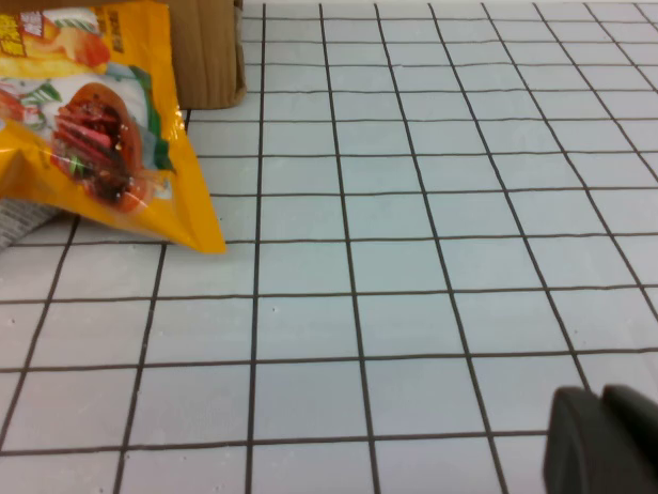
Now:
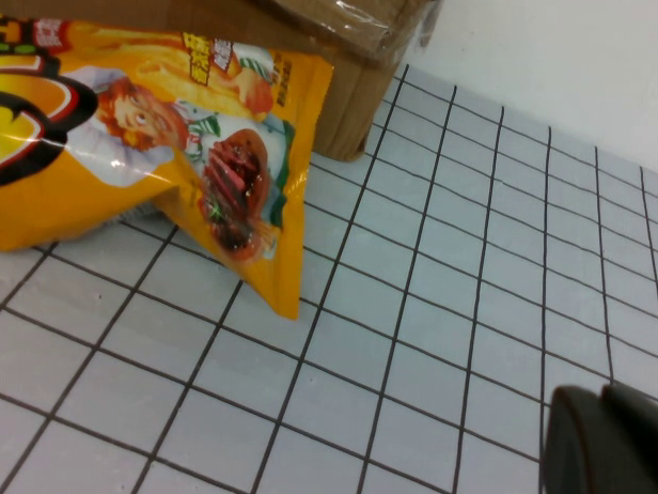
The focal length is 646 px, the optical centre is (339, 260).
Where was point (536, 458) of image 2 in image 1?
[540, 287]
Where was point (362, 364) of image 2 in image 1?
[322, 274]
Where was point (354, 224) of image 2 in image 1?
[263, 156]
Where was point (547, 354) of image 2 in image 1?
[510, 192]
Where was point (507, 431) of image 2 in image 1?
[499, 275]
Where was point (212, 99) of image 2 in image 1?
[37, 67]
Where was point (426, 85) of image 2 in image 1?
[290, 13]
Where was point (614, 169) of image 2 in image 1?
[508, 14]
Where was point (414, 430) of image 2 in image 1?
[402, 312]
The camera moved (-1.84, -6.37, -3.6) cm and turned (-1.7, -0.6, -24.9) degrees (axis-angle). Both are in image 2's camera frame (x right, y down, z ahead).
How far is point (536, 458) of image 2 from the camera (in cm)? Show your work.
Same point in image 1: (540, 287)
Lens distortion: small
Without the rotation = (540, 287) rotated by (1.7, 0.6, 24.9) degrees = (521, 352)
Disparity in y = 352 - 458 = -106 px
Pixels from centre = 352 - 260 = 92 px
Depth = (focal length * move down - pixels from centre * move ahead) / disparity = (646 * (-6.37) - 92 * (-3.6)) / (-106) = (-4115.02 - (-331.2)) / (-106) = -3783.82 / (-106) = 35.7 cm
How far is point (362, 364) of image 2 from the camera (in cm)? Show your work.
Same point in image 1: (322, 274)
Lens distortion: small
Without the rotation = (322, 274) rotated by (1.7, 0.6, 24.9) degrees = (328, 248)
Disparity in y = 248 - 364 = -116 px
Pixels from centre = 248 - 260 = -12 px
Depth = (focal length * move down - pixels from centre * move ahead) / disparity = (646 * (-6.37) - (-12) * (-3.6)) / (-116) = (-4115.02 - 43.2) / (-116) = -4158.22 / (-116) = 35.8 cm
